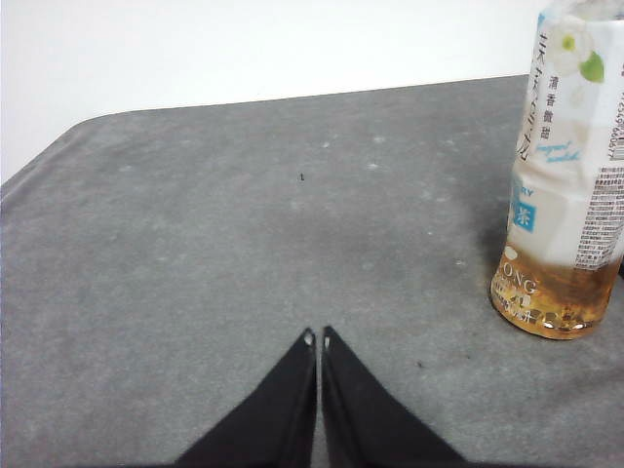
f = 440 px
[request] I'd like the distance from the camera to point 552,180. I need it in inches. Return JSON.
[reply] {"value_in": 8.8}
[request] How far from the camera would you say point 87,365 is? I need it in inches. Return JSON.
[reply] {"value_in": 11.5}
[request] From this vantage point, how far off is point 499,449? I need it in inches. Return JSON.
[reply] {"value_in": 8.7}
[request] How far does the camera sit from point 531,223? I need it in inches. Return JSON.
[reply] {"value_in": 9.7}
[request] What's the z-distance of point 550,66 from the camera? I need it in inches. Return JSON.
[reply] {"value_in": 8.0}
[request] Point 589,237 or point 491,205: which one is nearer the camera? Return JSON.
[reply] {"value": "point 589,237"}
